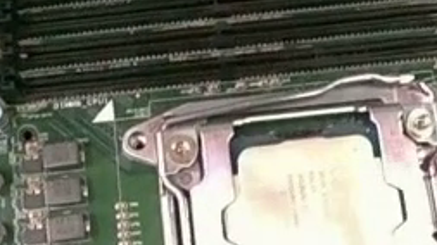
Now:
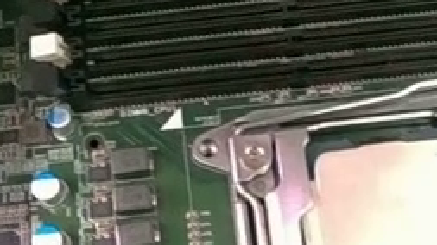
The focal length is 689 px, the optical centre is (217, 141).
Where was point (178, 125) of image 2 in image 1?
[110, 117]
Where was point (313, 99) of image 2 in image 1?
[241, 92]
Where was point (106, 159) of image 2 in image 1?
[39, 151]
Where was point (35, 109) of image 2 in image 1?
out of view
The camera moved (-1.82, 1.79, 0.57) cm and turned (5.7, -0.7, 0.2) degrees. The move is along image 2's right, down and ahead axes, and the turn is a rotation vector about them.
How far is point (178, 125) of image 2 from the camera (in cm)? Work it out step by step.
Match in image 1: (110, 117)
Lens distortion: small
Corrected for the turn = (110, 117) rotated by (-5.7, 0.7, -0.2) degrees = (118, 186)
Disparity in y = 186 - 125 = 61 px
Pixels from centre = 186 - 141 = 45 px
Depth = (focal length * move down - pixels from centre * move ahead) / disparity = (689 * 1.79 - 45 * 0.57) / 61 = (1233.31 - 25.65) / 61 = 1207.66 / 61 = 19.8 cm
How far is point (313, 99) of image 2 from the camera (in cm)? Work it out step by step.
Match in image 1: (241, 92)
Lens distortion: small
Corrected for the turn = (241, 92) rotated by (-5.7, 0.7, -0.2) degrees = (249, 161)
Disparity in x = 249 - 313 = -64 px
Pixels from centre = 249 - 217 = 32 px
Depth = (focal length * move right - pixels from centre * move ahead) / disparity = (689 * (-1.82) - 32 * 0.57) / (-64) = (-1253.98 - 18.24) / (-64) = -1272.22 / (-64) = 19.9 cm
